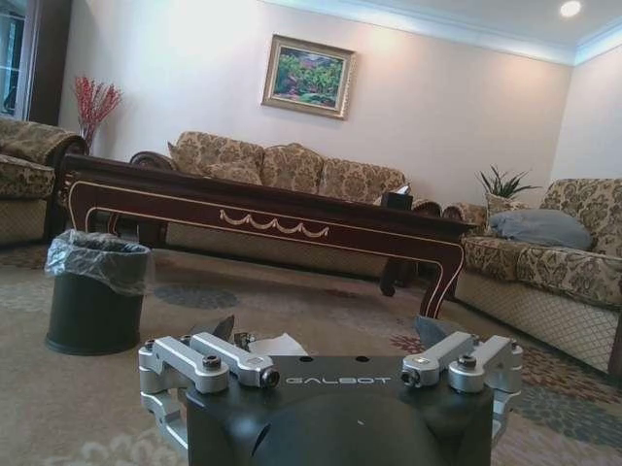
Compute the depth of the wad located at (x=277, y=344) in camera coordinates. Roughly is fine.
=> 43 inches from the camera.
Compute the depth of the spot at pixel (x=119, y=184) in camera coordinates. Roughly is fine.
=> 60 inches from the camera.
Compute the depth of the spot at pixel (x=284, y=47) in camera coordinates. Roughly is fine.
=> 139 inches from the camera.
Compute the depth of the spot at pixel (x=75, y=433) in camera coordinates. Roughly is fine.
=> 25 inches from the camera.
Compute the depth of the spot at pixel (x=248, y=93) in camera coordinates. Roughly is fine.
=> 140 inches from the camera.
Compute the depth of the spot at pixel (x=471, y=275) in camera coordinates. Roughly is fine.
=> 91 inches from the camera.
